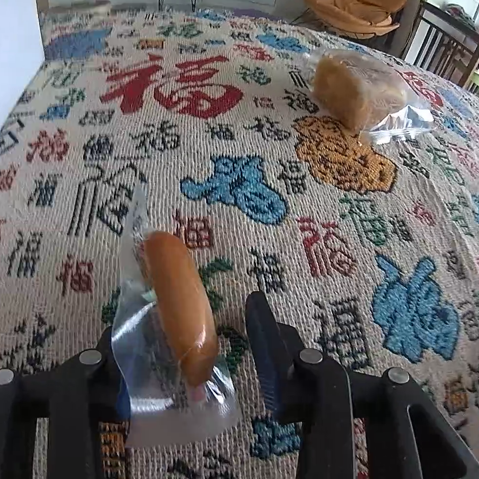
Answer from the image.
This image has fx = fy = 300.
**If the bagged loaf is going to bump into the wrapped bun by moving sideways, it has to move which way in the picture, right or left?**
left

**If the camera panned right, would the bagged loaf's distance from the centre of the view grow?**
no

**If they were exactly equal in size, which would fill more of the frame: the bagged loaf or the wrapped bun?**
the wrapped bun

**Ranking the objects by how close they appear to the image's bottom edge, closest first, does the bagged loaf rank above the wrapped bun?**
no

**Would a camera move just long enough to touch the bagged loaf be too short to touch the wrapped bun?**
no

